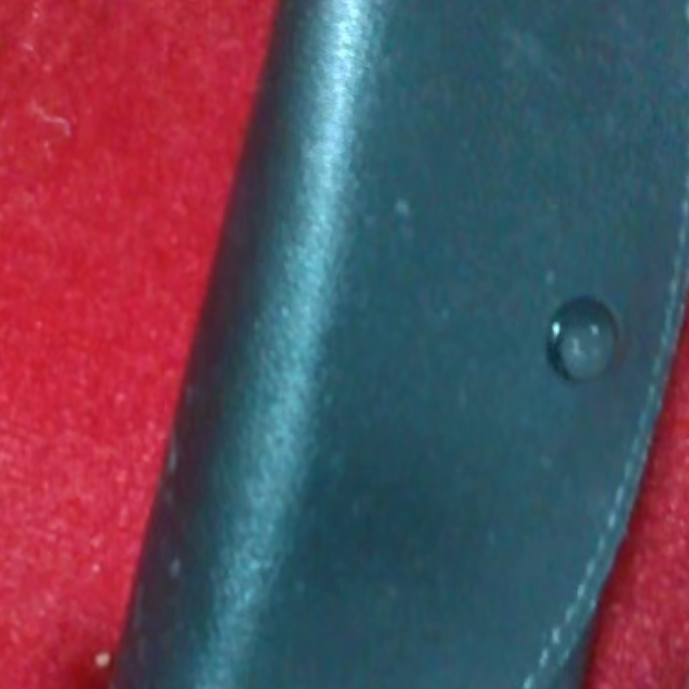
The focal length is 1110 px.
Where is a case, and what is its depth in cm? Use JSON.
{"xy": [443, 373], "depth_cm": 13.5}
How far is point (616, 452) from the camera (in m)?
0.145
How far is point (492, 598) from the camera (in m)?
0.143
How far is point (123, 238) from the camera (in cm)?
17.0
